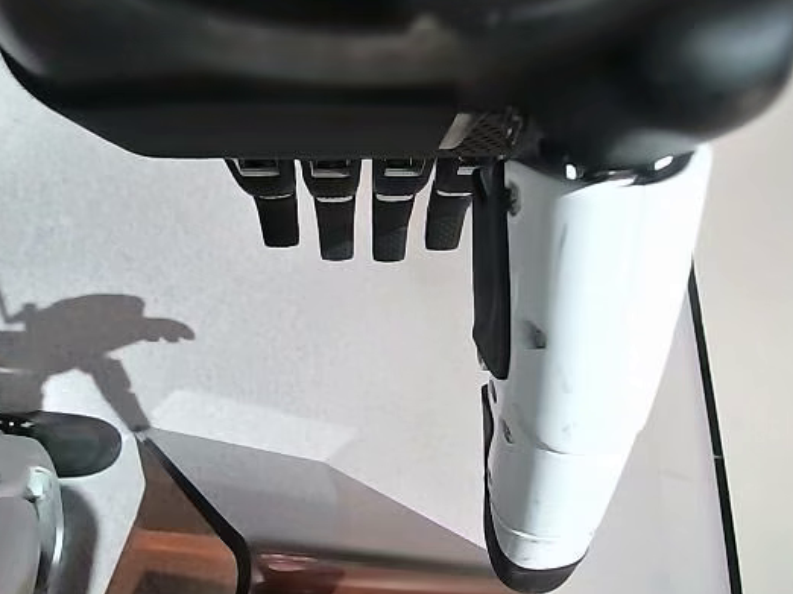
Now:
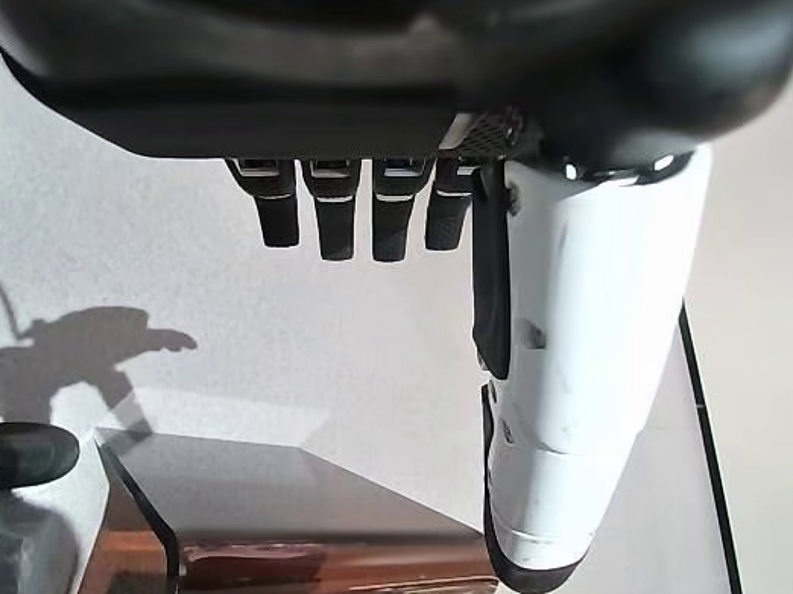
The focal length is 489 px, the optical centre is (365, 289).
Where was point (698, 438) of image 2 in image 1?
[713, 491]
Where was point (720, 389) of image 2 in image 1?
[740, 443]
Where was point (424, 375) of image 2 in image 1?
[449, 402]
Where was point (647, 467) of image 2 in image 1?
[662, 515]
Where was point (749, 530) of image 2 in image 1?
[762, 591]
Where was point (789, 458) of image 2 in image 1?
out of view
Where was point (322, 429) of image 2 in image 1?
[348, 447]
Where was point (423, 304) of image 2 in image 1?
[453, 331]
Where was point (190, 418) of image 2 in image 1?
[225, 424]
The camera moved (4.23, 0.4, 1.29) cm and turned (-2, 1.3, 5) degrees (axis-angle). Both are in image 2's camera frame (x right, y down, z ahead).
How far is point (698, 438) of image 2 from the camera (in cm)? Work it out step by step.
In image 1: (713, 491)
Lens distortion: small
Without the rotation = (713, 491) rotated by (2, -1.3, -5) degrees = (707, 439)
Shift in x = 707 - 698 = 9 px, too small to triangulate
Depth by eye ≈ 152.8 cm
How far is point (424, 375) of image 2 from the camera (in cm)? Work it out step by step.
In image 1: (449, 402)
Lens distortion: small
Without the rotation = (449, 402) rotated by (2, -1.3, -5) degrees = (446, 377)
Shift in x = 446 - 424 = 22 px
Pixels from centre = 446 - 365 = 81 px
Depth = (focal length × move right - pixels from centre × move ahead) / shift = (489 × 4.23 - 81 × 1.29) / 22 = (2068.47 - 104.49) / 22 = 1963.98 / 22 = 89.3 cm
